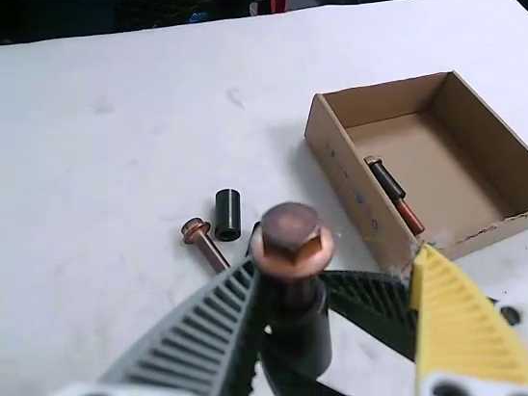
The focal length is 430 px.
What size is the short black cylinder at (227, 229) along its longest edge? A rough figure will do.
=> 0.04 m end to end.
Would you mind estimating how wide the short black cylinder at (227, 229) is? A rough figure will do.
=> Maybe 0.02 m.
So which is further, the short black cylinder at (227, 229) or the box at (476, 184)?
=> The box.
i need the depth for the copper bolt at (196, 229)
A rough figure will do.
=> About 0.34 m.
